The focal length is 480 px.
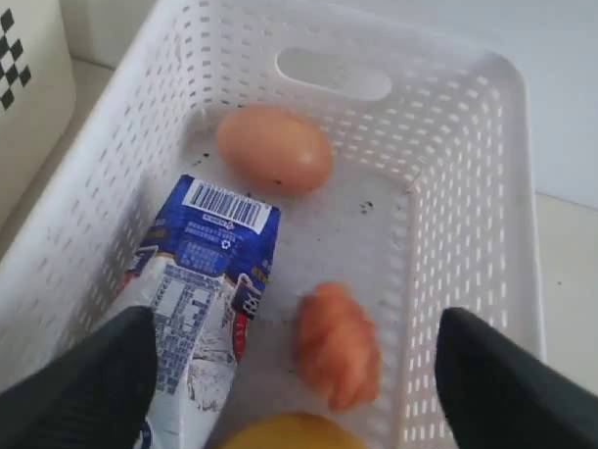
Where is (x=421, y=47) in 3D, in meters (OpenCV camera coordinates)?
(0.050, -0.072, 0.197)

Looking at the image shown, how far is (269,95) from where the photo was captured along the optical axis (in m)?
0.233

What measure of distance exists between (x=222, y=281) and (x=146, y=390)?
6.3 centimetres

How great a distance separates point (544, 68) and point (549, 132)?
4.2cm

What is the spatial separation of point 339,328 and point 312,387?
0.101 feet

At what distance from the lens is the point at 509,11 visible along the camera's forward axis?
0.196 metres

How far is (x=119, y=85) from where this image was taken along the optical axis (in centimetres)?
15.8

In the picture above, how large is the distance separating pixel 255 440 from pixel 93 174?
0.097m

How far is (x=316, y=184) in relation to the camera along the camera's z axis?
0.756 ft

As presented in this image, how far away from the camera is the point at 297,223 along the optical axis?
241 mm

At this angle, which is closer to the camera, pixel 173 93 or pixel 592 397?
pixel 592 397

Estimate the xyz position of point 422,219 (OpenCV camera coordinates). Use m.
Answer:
(0.063, -0.003, 0.246)

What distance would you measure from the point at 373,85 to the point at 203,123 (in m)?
0.090

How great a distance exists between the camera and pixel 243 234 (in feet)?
0.590

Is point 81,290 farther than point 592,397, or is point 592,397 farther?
point 81,290

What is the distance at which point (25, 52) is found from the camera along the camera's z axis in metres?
0.182

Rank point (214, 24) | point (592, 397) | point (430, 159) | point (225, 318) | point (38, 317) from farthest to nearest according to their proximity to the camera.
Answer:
1. point (430, 159)
2. point (214, 24)
3. point (225, 318)
4. point (38, 317)
5. point (592, 397)

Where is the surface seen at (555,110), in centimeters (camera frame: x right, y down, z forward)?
(12.3, -5.5, 23.3)

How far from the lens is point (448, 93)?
0.212 meters

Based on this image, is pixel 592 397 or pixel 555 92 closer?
pixel 592 397

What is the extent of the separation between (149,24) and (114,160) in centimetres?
5.1

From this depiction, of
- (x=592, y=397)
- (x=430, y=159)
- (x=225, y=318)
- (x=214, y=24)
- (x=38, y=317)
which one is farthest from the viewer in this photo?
(x=430, y=159)

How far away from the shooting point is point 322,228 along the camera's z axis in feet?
0.795
